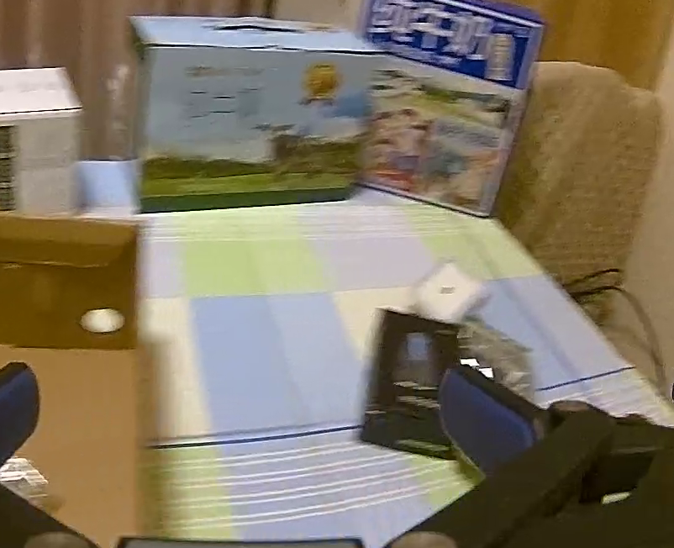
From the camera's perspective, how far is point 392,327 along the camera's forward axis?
1.794 ft

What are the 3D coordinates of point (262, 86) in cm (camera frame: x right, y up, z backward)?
(-7.9, 20.3, -66.0)

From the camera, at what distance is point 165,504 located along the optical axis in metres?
0.401

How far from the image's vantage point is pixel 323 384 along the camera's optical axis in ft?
1.760

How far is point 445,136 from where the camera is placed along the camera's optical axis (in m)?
0.798

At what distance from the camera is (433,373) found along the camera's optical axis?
0.510 meters

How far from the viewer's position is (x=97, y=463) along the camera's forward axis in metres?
0.410

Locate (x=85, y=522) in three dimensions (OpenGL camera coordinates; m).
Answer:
(-0.159, -0.168, -0.369)

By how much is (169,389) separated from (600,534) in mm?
461

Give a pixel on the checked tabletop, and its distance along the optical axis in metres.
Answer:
[258, 349], 0.554 metres

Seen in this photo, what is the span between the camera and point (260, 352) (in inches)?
21.70

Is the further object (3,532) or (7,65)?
(7,65)

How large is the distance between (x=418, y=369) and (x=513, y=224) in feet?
1.809

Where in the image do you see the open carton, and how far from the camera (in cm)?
(6, 273), 43.2 cm

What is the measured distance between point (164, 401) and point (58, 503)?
12.8cm

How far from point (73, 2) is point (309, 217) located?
105.0 cm

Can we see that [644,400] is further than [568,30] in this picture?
No

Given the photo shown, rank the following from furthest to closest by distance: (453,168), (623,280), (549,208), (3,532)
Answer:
(623,280), (549,208), (453,168), (3,532)

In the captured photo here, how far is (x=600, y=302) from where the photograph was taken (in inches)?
47.68
